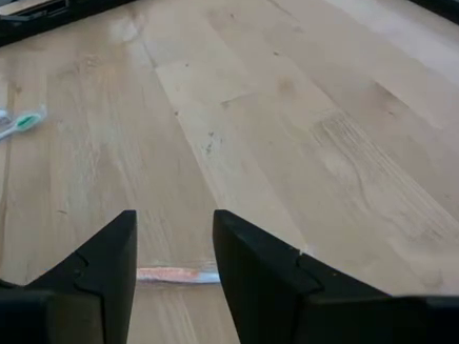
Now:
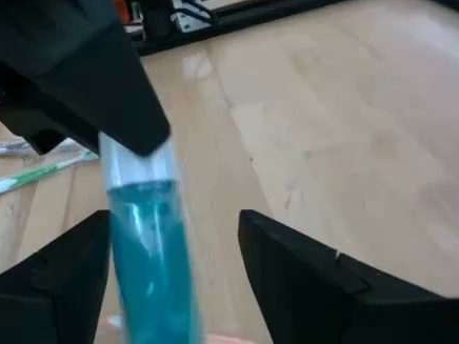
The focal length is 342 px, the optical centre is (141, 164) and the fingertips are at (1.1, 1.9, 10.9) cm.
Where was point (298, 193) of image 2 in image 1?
[218, 139]
